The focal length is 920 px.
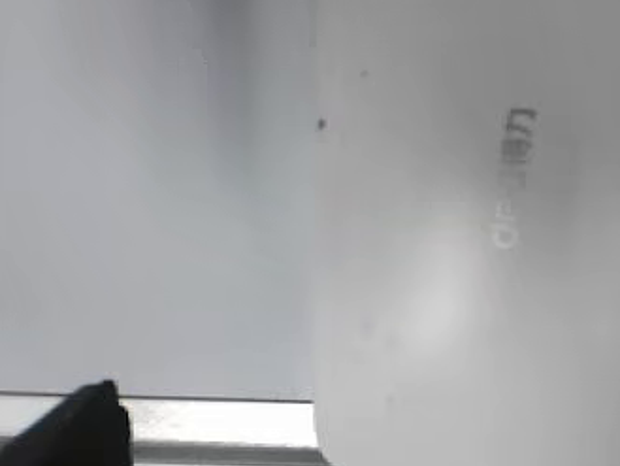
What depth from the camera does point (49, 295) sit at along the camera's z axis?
0.204 m

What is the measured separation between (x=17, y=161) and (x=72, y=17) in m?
0.032

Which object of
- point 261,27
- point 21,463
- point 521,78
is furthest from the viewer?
point 261,27

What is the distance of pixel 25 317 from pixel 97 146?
4.3 centimetres

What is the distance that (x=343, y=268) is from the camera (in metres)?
0.160

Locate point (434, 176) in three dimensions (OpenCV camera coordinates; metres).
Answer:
(0.021, -0.009, 0.152)

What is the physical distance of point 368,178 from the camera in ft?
0.507

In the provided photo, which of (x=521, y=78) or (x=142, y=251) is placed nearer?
(x=521, y=78)

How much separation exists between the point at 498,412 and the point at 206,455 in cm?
7.3

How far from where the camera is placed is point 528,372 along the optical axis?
161 mm

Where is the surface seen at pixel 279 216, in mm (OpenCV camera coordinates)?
(-6, -3, 189)

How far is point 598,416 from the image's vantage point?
16.3cm

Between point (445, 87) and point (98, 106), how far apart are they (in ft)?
0.242

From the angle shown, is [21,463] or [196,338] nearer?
[21,463]

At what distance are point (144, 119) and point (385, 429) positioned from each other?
7.6 centimetres

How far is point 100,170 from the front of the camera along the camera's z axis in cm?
19.1

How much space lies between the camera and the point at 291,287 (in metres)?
0.195

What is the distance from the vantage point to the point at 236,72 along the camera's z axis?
0.180 metres

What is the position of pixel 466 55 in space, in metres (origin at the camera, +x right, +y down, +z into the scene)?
(0.025, -0.028, 0.146)

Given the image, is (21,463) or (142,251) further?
(142,251)

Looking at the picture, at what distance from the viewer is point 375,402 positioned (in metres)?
0.168

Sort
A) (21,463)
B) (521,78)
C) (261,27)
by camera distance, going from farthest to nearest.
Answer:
1. (261,27)
2. (521,78)
3. (21,463)

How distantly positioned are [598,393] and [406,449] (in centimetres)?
3.7
